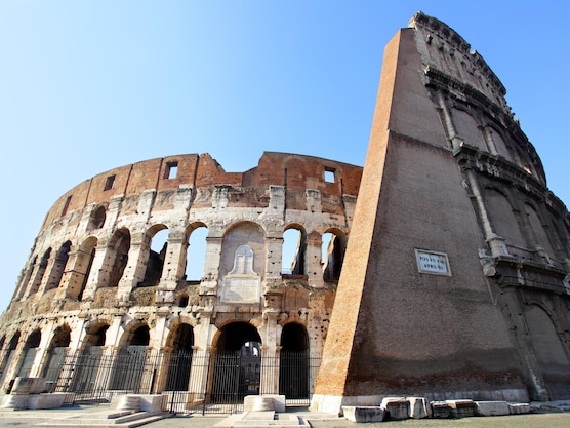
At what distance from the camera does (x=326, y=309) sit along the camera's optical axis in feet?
40.2

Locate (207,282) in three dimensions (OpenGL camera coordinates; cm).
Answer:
(-299, -266, -1252)

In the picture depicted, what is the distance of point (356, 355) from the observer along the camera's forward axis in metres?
6.81

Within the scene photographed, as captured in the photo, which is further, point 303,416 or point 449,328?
point 449,328

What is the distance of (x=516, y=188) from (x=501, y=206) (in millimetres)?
1652

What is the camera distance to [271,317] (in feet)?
38.7

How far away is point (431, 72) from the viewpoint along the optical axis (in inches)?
568

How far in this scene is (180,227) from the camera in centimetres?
1389

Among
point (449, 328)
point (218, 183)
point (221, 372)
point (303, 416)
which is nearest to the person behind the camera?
point (303, 416)

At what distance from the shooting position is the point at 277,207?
13957mm

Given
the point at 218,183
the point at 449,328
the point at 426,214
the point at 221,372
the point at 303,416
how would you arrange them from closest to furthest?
the point at 303,416, the point at 449,328, the point at 426,214, the point at 221,372, the point at 218,183

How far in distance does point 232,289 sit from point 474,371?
8.24m

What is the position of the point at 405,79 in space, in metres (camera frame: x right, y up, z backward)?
(5.19, 5.78, -13.73)

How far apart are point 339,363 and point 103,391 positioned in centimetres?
898

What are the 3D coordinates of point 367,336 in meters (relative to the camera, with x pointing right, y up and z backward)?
(1.84, -2.72, -7.12)

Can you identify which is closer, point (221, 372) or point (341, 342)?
point (341, 342)

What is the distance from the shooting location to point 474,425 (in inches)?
201

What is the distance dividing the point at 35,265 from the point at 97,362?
29.2 feet

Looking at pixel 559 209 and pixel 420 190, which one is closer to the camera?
pixel 420 190

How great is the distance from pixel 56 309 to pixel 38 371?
7.74 feet

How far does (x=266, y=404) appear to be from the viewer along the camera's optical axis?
24.7 ft

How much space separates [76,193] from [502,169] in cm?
2111

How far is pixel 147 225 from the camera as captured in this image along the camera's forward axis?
14.3 m
